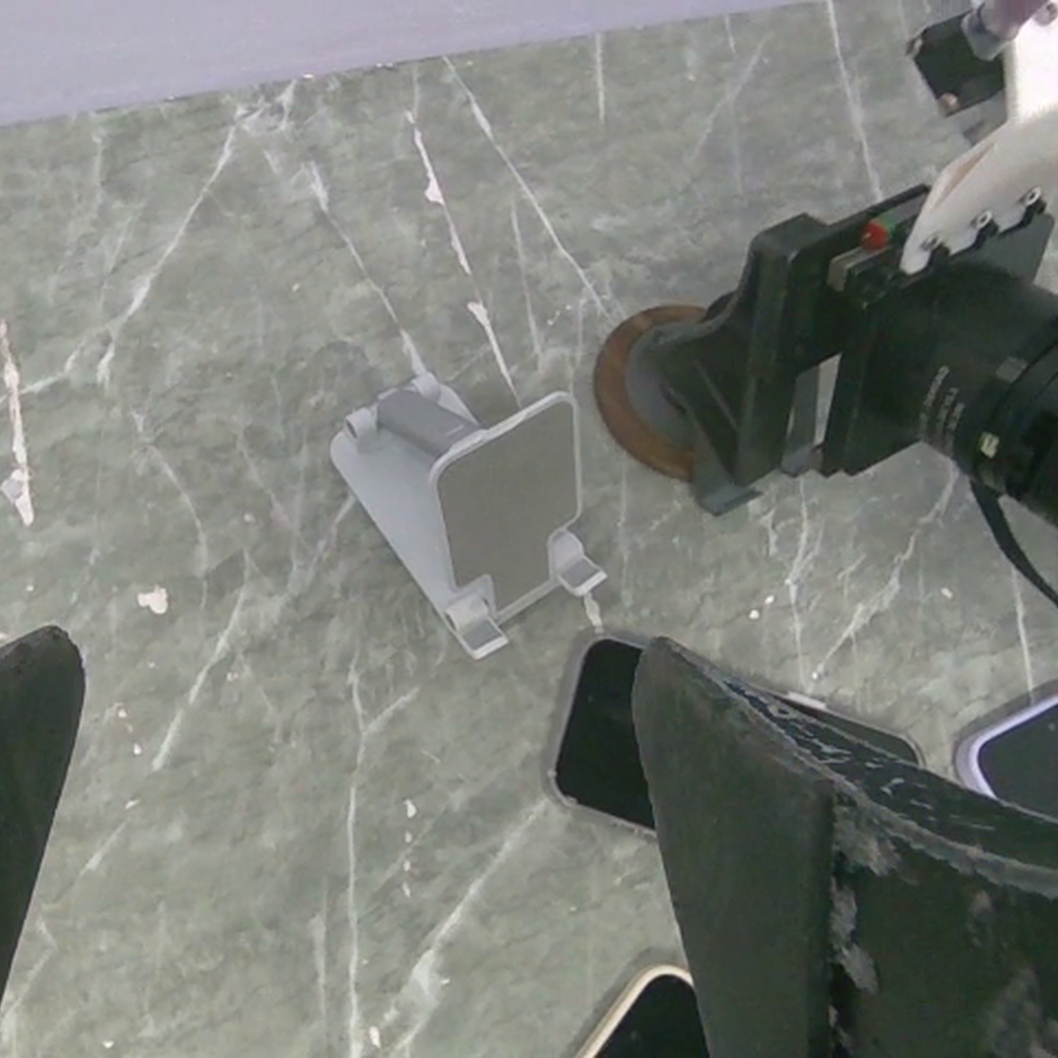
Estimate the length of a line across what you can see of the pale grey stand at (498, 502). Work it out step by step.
Physical size ≈ 10.7 cm
Edge pixels: (420, 378), (552, 586)
Size in pixels = sqrt((552 - 420)^2 + (586 - 378)^2) = 246 px
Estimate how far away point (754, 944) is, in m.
0.098
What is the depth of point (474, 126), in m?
0.507
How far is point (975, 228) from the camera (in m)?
0.287
